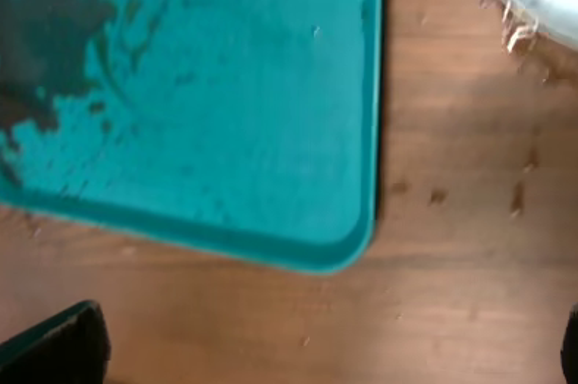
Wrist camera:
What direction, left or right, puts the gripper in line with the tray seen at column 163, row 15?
left
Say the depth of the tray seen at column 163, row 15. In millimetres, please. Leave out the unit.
343
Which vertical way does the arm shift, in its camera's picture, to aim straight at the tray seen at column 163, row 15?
up
